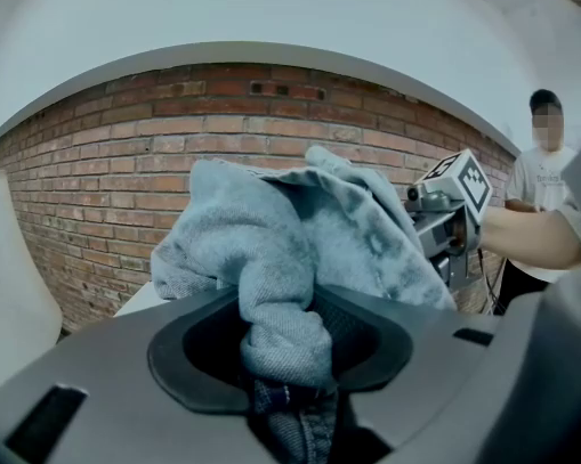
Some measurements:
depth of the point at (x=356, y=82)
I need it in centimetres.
Roughly 41.7 cm
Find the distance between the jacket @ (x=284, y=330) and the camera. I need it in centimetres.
Roughly 7.2 cm
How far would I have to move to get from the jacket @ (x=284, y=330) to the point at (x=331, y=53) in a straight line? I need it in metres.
Roughly 0.514 m
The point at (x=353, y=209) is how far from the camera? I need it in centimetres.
Roughly 9.5 cm
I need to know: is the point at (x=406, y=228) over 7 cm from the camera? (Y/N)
Y
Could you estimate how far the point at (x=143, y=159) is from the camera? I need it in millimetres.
Roughly 396 mm
